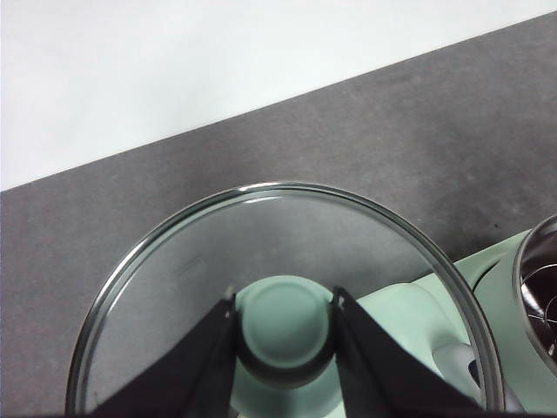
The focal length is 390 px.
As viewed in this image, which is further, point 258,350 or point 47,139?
point 47,139

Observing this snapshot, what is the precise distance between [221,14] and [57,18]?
15.4 centimetres

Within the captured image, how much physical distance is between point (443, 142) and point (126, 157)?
0.412 metres

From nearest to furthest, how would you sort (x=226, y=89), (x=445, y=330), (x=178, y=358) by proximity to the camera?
1. (x=178, y=358)
2. (x=445, y=330)
3. (x=226, y=89)

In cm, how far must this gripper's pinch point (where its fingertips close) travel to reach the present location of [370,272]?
27.0

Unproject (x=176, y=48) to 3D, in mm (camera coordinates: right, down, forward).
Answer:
(-117, -173, 426)

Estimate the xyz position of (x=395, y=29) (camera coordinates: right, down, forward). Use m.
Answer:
(0.151, -0.247, 0.543)

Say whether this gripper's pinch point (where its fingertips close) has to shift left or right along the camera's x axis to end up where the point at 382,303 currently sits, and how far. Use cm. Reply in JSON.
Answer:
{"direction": "right", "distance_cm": 8.0}

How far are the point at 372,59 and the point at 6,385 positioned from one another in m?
0.582

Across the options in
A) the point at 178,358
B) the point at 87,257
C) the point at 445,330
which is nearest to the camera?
the point at 178,358

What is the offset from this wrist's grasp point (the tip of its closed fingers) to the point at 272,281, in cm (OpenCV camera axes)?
(-0.4, -0.9, -1.2)

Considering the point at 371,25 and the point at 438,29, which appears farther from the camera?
the point at 438,29

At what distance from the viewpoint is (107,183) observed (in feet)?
1.609

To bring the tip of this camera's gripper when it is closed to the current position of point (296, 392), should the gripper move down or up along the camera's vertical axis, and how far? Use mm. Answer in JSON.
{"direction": "down", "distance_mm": 23}

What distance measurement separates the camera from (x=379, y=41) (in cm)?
55.0

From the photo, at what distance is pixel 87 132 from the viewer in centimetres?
46.7

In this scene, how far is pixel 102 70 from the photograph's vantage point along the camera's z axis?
41.0 centimetres

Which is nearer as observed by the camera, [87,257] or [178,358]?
[178,358]

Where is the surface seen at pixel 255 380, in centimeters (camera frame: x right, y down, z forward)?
(-0.9, 4.9, 11.4)

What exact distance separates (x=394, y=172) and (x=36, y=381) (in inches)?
17.51

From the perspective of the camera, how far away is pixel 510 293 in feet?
0.925

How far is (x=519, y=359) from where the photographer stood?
27.8 centimetres

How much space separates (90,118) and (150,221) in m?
0.135

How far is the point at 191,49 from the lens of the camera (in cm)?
43.4

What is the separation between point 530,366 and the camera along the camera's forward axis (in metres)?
0.270

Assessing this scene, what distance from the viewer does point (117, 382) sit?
33.4 cm

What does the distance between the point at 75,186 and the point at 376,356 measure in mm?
495
